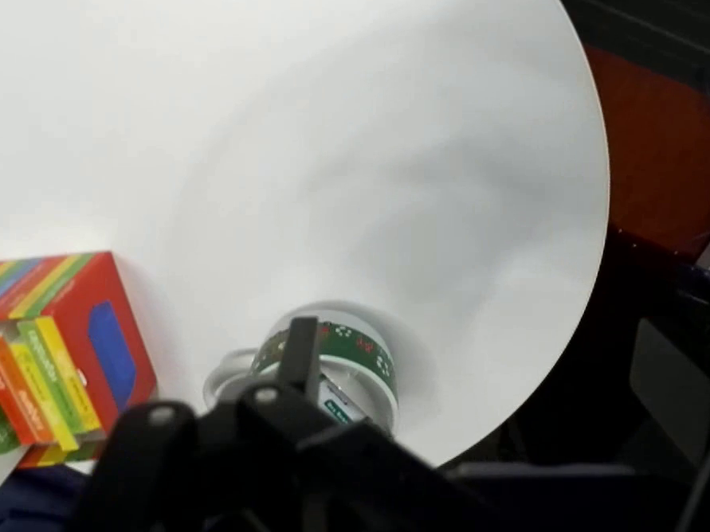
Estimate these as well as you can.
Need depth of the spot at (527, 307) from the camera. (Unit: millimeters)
505 millimeters

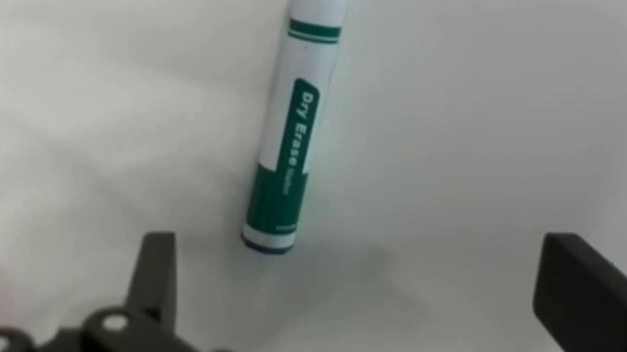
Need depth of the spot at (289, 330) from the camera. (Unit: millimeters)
292 millimeters

